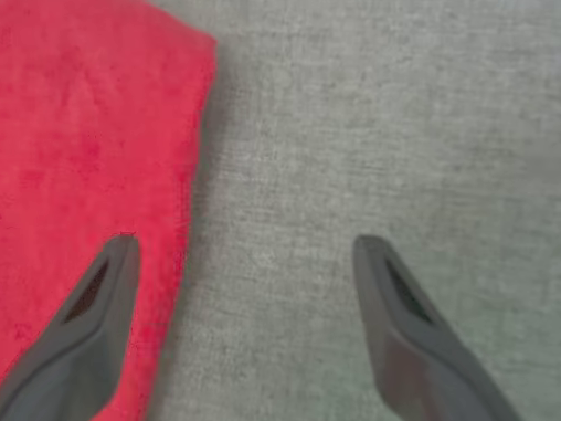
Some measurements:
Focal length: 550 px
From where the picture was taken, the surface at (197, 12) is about 148 mm away.
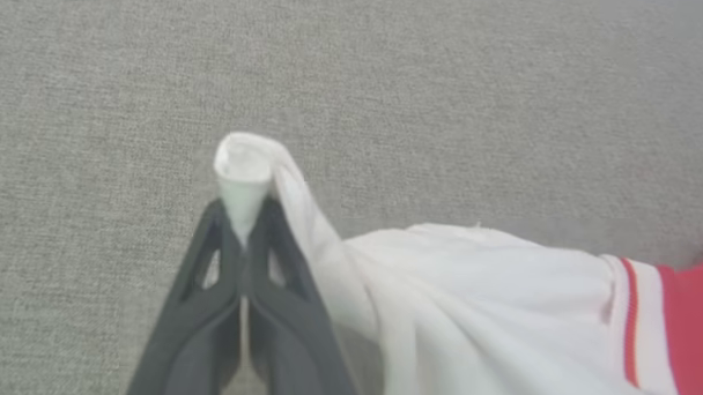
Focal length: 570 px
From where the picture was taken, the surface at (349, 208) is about 214 mm away.
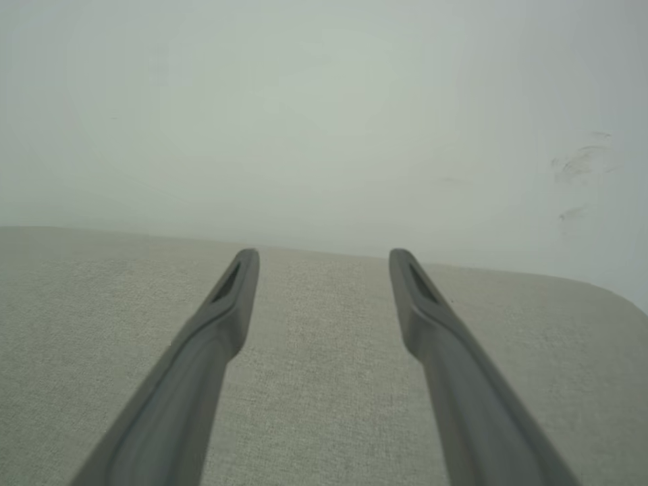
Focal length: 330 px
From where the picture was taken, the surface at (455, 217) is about 618 mm away.
